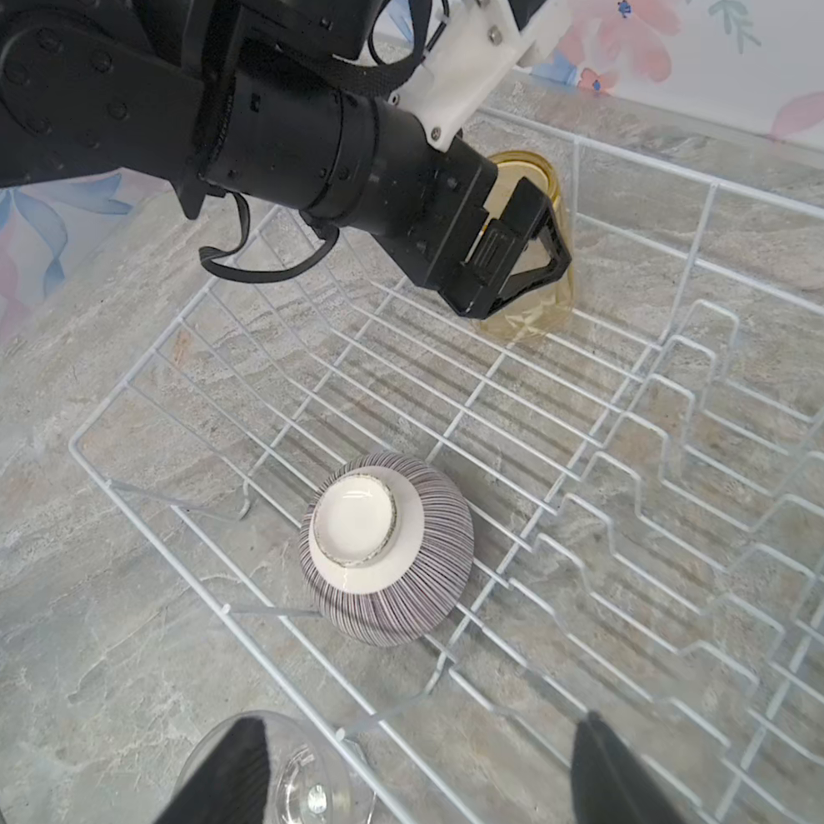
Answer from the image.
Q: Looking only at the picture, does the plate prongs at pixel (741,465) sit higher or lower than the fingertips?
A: higher
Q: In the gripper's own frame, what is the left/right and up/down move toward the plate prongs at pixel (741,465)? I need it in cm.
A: right 20.5 centimeters, down 8.7 centimeters
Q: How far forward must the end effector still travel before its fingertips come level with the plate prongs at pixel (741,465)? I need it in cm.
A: 23.7 centimeters
